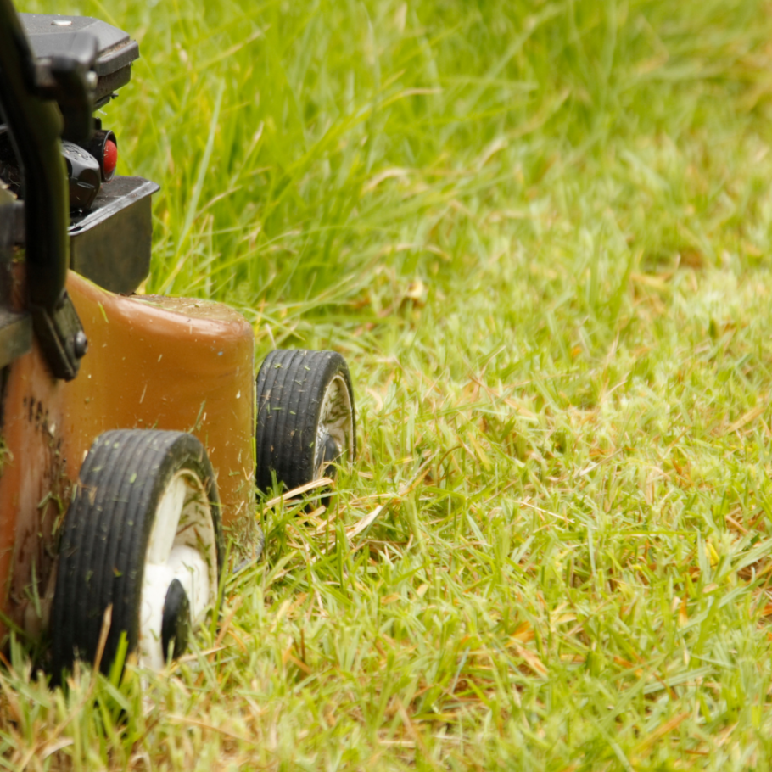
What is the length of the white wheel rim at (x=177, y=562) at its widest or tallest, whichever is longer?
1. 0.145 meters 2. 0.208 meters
1. 0.145 meters
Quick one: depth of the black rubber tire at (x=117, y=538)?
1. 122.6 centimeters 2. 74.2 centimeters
1. 122.6 centimeters
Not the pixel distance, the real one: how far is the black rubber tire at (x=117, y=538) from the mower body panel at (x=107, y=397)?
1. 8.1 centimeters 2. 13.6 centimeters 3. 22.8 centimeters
2. 13.6 centimeters
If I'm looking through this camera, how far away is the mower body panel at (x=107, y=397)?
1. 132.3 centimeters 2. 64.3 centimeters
1. 132.3 centimeters
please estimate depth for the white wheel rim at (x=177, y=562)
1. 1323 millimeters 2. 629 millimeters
1. 1323 millimeters
